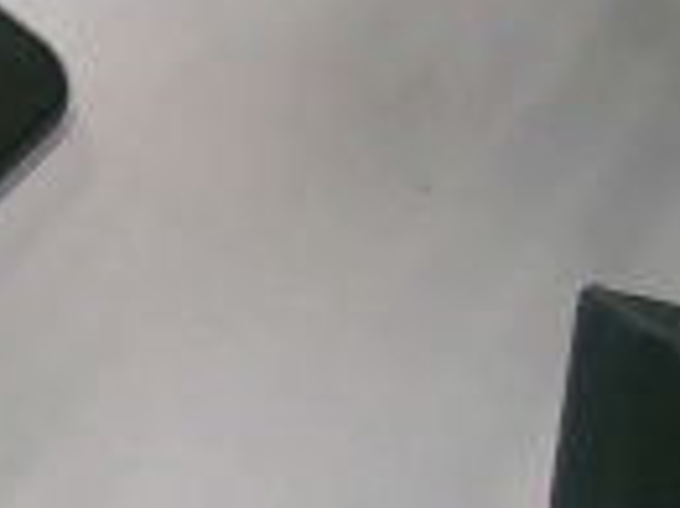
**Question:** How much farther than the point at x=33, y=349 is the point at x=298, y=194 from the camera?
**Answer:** 0.048 metres

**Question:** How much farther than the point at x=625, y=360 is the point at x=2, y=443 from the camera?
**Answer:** 0.067 metres

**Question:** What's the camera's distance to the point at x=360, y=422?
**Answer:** 0.209 metres

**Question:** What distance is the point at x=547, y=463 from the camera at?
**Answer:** 0.225 metres

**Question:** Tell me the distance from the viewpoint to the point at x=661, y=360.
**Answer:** 0.101 metres

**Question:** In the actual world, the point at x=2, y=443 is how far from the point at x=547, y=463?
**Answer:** 0.107 metres

